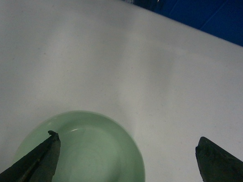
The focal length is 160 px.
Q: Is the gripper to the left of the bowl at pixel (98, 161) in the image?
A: no
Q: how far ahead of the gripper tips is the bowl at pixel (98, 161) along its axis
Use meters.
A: 0.052
